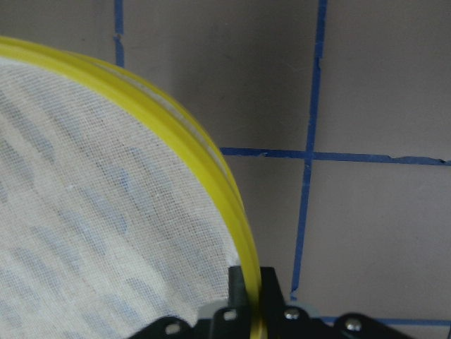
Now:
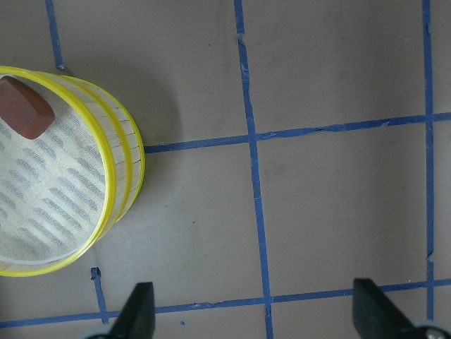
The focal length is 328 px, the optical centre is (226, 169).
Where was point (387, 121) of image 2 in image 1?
[265, 152]
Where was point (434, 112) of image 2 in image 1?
[314, 150]
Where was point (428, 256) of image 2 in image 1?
[292, 291]
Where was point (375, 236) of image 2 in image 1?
hidden
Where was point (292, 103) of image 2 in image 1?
hidden
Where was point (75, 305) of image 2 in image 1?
out of view
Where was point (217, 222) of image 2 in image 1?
hidden
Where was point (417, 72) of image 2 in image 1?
[302, 106]
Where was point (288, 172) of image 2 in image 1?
hidden
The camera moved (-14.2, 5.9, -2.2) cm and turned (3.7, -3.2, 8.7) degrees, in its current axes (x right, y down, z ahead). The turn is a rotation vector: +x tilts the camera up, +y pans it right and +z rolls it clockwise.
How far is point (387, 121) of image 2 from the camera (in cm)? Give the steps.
In image 1: (265, 152)
Lens distortion: small
Corrected for the turn = (265, 152) rotated by (-3.7, 3.2, -8.7) degrees = (282, 166)
Shift in x = 282 - 387 = -105 px
Pixels from centre = 282 - 226 = 56 px
Depth = (focal length × move right - pixels from centre × move ahead) / shift = (328 × (-14.2) - 56 × (-2.2)) / (-105) = (-4657.6 - (-123.2)) / (-105) = -4534.4 / (-105) = 43.2 cm
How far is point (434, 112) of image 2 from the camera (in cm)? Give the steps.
In image 1: (314, 150)
Lens distortion: small
Corrected for the turn = (314, 150) rotated by (-3.7, 3.2, -8.7) degrees = (331, 156)
Shift in x = 331 - 434 = -103 px
Pixels from centre = 331 - 226 = 105 px
Depth = (focal length × move right - pixels from centre × move ahead) / shift = (328 × (-14.2) - 105 × (-2.2)) / (-103) = (-4657.6 - (-231)) / (-103) = -4426.6 / (-103) = 43.0 cm
